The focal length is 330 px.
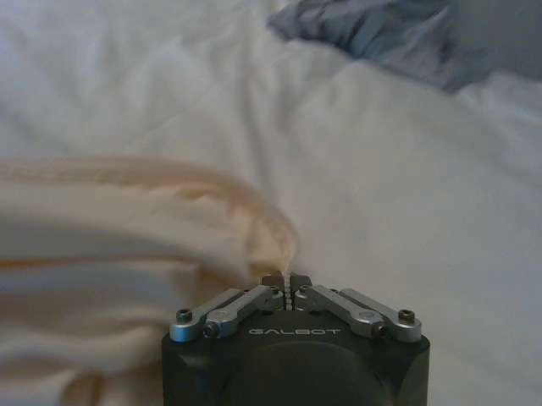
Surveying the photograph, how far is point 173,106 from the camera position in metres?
0.321

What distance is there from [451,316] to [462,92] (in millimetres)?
632

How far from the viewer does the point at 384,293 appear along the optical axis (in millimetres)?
218

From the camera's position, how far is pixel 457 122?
0.504m

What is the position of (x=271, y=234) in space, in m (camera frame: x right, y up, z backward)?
(0.003, -0.019, -0.215)

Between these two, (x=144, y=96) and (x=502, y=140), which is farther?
(x=502, y=140)

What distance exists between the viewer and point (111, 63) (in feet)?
1.219

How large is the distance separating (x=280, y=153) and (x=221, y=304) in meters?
0.205

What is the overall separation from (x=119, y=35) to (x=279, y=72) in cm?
21.5

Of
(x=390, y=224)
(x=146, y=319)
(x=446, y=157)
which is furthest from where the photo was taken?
(x=446, y=157)

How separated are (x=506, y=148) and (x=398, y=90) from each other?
182 millimetres

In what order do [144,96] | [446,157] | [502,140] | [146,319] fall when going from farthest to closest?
[502,140]
[446,157]
[144,96]
[146,319]

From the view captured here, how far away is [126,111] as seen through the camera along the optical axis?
30.1 cm

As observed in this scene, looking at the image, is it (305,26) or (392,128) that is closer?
(392,128)

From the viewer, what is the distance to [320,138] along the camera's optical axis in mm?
353

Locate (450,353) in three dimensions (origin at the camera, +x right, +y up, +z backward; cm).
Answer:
(10.5, -8.5, -18.9)

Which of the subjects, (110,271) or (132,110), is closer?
(110,271)

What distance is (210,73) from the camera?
15.24 inches

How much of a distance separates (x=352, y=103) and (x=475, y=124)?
0.235 metres

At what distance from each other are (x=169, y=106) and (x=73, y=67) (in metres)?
0.123

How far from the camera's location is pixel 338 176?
0.312 meters

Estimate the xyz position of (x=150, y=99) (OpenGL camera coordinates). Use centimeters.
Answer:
(-11.4, 10.4, -32.4)

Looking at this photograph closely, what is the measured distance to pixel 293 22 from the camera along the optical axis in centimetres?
65.4
